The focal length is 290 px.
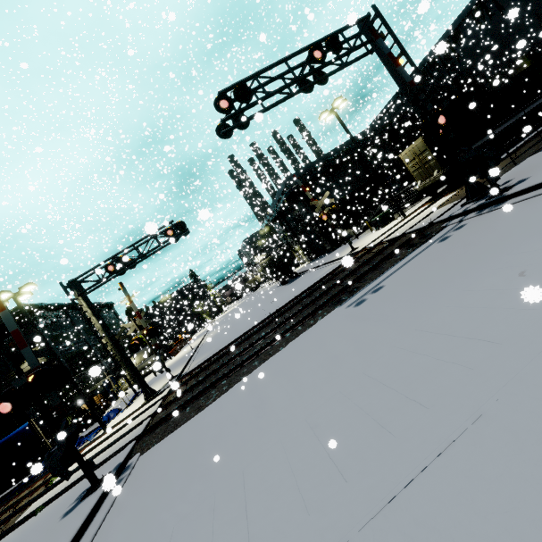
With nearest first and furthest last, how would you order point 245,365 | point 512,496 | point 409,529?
point 512,496 < point 409,529 < point 245,365

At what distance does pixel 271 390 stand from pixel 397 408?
4101 mm

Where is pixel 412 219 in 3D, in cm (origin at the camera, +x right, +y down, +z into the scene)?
(905, -329, 1814)

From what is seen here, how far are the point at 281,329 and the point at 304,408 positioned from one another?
7772 millimetres

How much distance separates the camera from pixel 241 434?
6353 millimetres

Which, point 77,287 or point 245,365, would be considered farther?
point 77,287

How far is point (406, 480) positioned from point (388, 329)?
12.8ft

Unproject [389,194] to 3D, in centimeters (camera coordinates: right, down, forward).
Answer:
(892, -575, 2138)

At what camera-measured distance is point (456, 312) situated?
544 cm

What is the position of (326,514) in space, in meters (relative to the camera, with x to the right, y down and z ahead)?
(0.63, 2.77, 3.24)

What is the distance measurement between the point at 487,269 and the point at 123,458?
11788 millimetres

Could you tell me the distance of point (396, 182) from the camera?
37863mm

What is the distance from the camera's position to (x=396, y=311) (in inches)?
285

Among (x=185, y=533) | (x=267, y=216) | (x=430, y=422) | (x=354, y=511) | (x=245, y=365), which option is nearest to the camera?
(x=354, y=511)

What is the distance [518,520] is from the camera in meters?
2.18

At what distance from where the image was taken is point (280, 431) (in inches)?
215

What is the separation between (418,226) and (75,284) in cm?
1997

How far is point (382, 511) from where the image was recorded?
2884 mm

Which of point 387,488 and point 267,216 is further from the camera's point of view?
point 267,216

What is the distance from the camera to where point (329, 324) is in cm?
971

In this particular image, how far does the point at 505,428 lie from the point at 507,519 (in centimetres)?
90

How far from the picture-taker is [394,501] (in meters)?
2.90

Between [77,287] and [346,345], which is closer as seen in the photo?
[346,345]
